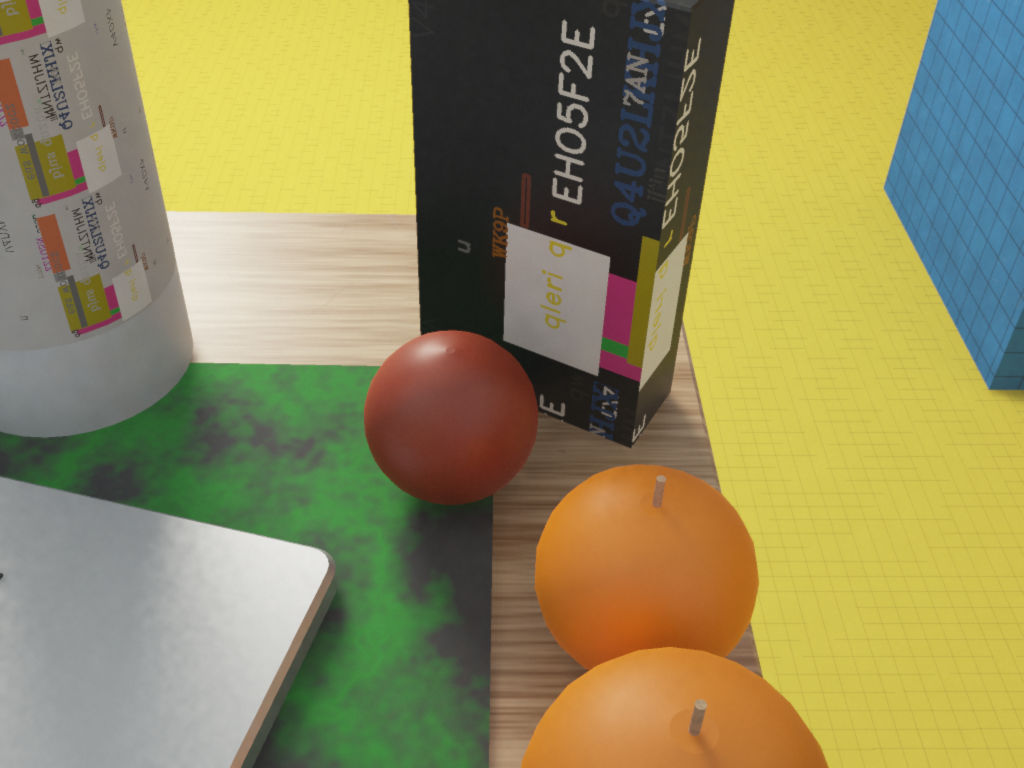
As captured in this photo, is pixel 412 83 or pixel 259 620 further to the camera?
pixel 412 83

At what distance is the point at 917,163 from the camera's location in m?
1.878

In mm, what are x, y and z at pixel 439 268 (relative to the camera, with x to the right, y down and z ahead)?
(-26, -41, 392)

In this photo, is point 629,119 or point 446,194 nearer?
point 629,119

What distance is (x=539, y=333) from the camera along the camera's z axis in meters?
0.386

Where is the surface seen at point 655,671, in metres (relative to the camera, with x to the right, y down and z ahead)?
(0.033, 0.066, 0.250)

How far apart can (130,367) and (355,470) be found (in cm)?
8.8

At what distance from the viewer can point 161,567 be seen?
0.332 meters

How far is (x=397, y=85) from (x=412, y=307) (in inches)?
76.84

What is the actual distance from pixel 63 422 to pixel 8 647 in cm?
9.9

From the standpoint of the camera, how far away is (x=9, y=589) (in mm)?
325

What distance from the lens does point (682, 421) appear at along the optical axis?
409 millimetres

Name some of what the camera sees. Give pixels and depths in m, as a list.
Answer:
- ball (450,417): 0.332 m

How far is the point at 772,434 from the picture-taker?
1.534 meters

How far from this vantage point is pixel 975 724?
1.197m

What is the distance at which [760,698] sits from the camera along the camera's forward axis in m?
0.247

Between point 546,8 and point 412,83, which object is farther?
point 412,83

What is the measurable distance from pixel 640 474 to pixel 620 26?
124 millimetres
